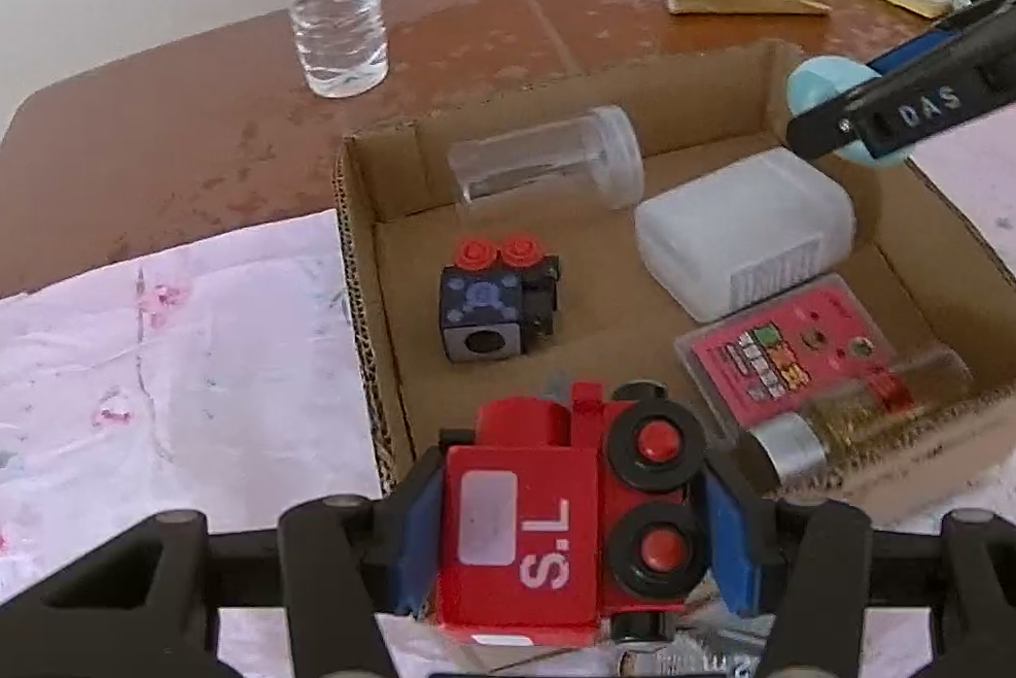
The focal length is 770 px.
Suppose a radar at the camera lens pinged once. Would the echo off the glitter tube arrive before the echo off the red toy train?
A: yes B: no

B: no

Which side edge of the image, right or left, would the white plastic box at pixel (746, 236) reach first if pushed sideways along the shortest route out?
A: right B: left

A: right

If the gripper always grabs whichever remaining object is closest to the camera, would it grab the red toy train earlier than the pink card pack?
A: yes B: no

A: yes

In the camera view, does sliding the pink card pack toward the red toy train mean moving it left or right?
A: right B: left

B: left

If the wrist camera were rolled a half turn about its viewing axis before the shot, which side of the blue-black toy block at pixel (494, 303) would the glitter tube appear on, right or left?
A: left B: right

A: left

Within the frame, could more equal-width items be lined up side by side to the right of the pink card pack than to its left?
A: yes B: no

B: no

